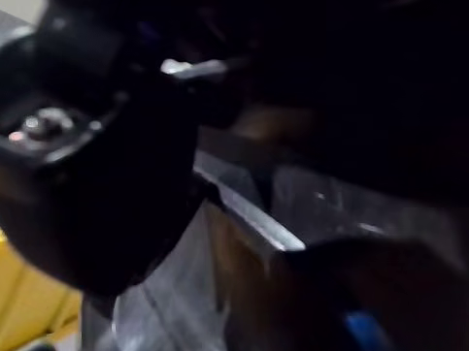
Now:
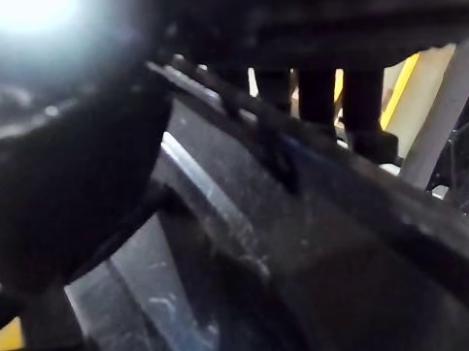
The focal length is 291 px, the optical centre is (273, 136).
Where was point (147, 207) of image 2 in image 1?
on the gripper
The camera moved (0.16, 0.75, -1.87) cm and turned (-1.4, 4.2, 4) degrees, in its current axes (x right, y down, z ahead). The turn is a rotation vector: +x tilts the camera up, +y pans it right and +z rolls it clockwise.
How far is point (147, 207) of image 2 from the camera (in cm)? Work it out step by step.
Match in image 1: it moves with the camera, so can't triangulate
Depth by eye ~ 7.8 cm
